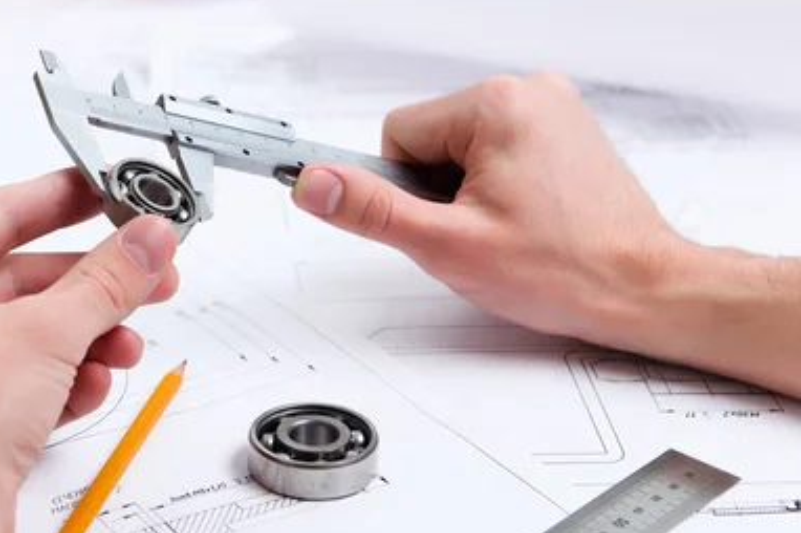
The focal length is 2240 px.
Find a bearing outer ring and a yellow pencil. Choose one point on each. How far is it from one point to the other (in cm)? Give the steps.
Bearing outer ring: pixel (313, 452), depth ≈ 73.4 cm
Yellow pencil: pixel (95, 496), depth ≈ 71.7 cm
Offset in the image plane ≈ 7.2 cm
Depth offset = 73.4 - 71.7 = 1.7 cm
Total distance = sqrt(offset in the image plane^2 + depth offset^2) = sqrt(7.2^2 + 1.7^2) = 7.4 cm
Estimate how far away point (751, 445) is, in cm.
76.1
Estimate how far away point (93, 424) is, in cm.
76.7
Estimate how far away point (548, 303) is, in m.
0.80
